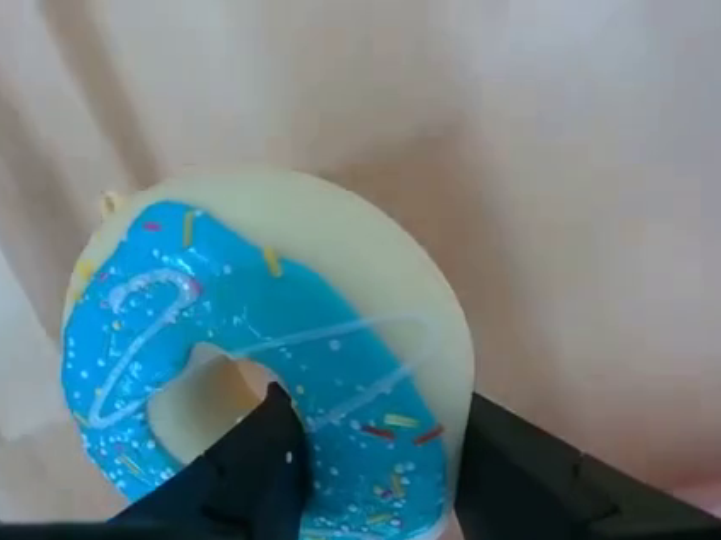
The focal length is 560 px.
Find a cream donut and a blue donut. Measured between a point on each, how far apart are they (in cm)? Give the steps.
Cream donut: pixel (253, 281), depth ≈ 7.5 cm
Blue donut: pixel (188, 288), depth ≈ 7.9 cm
Offset across the image ≈ 1.0 cm
Depth offset = 7.9 − 7.5 = 0.4 cm
Straight-line distance = √(offset across the image² + depth offset²) = √(1.0² + 0.4²) = 1.1 cm
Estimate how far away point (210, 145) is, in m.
0.127
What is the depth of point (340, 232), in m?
0.076
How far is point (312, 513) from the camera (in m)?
0.088
